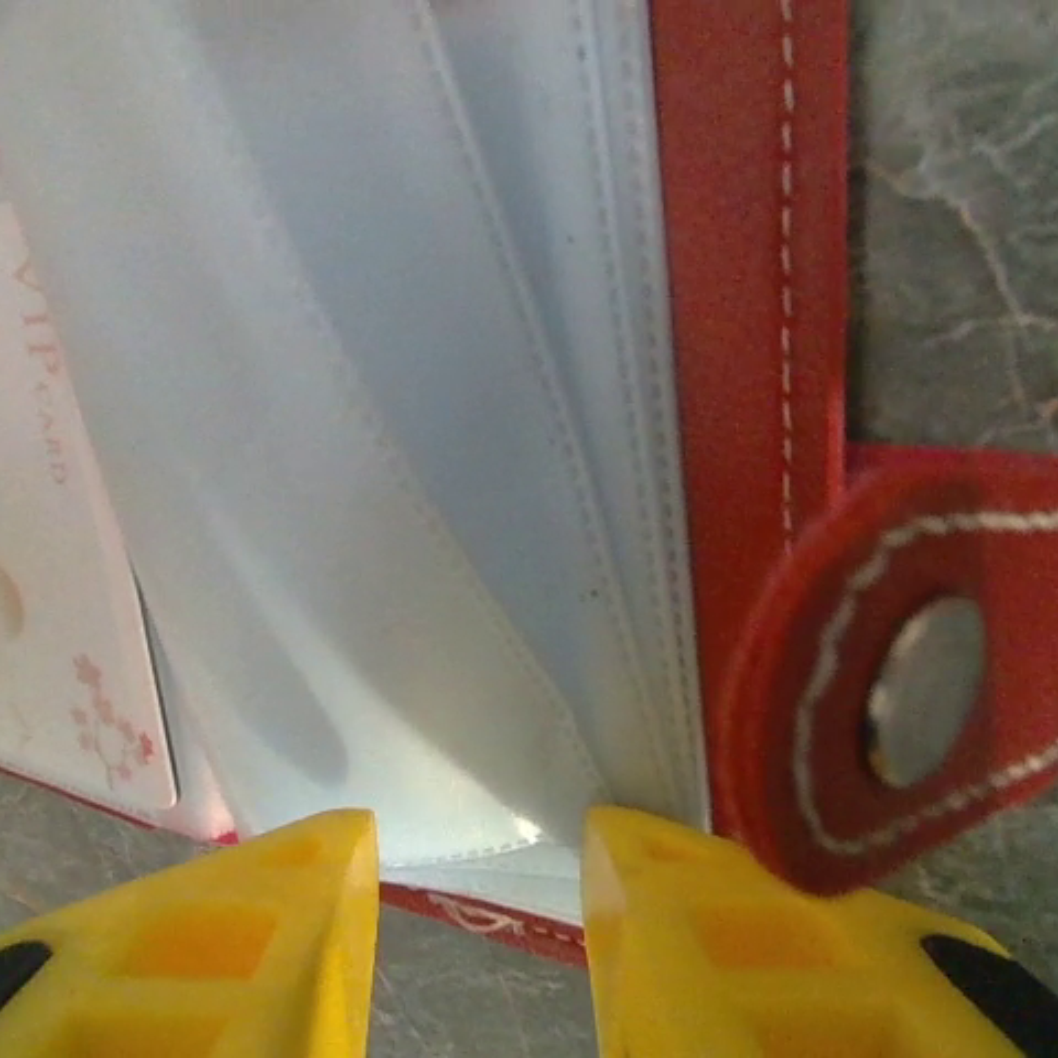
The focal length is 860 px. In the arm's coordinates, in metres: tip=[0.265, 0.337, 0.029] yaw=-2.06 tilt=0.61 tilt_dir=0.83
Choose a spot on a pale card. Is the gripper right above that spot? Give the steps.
Pale card: at (5, 508)
Going straight down, the gripper lands at: (508, 818)
Offset right in the picture ~ -0.084 m
Offset up in the picture ~ 0.026 m
Picture right, in the arm's axes = (cos(yaw), sin(yaw)) = (cos(-2.06), sin(-2.06)) = (-0.470, -0.883)
Picture up, in the arm's axes = (-sin(yaw), cos(yaw)) = (0.883, -0.470)
Move = offset right * picture right + offset up * picture up = -0.084 * (-0.470, -0.883) + 0.026 * (0.883, -0.470) = (0.062, 0.062) m
New position = tip + move = (0.265, 0.337) + (0.062, 0.062) = (0.327, 0.399) m
Distance to move = sqrt(0.062**2 + 0.062**2) = 0.088 m
Lined up (within 0.02 m)? 0.088 >= 0.02, so no
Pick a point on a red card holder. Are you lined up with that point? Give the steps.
Red card holder: at (741, 243)
Going straight down, the gripper lands at: (508, 818)
Offset right in the picture ~ 0.020 m
Offset up in the picture ~ 0.062 m
Picture right, in the arm's axes = (cos(yaw), sin(yaw)) = (cos(-2.06), sin(-2.06)) = (-0.470, -0.883)
Picture up, in the arm's axes = (-sin(yaw), cos(yaw)) = (0.883, -0.470)
Move = offset right * picture right + offset up * picture up = 0.020 * (-0.470, -0.883) + 0.062 * (0.883, -0.470) = (0.045, -0.047) m
New position = tip + move = (0.265, 0.337) + (0.045, -0.047) = (0.310, 0.290) m
Distance to move = sqrt(0.045**2 + (-0.047)**2) = 0.065 m
Lined up (within 0.02 m)? 0.065 >= 0.02, so no
